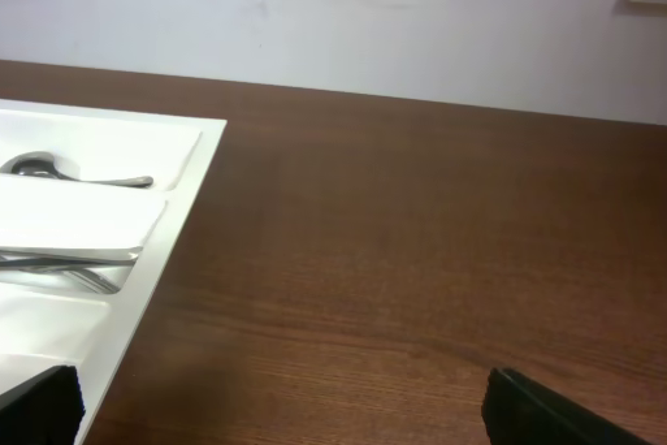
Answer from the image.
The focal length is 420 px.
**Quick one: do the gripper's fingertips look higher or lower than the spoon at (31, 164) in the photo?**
In the photo, the gripper's fingertips appear lower than the spoon at (31, 164).

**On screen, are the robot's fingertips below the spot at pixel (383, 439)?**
No.

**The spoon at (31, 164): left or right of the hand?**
That's left.

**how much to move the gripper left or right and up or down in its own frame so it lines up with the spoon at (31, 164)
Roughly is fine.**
It's 23 cm to the left and 3 cm down.

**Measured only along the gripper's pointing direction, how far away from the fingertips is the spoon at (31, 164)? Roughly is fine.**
Looks like 31 cm.

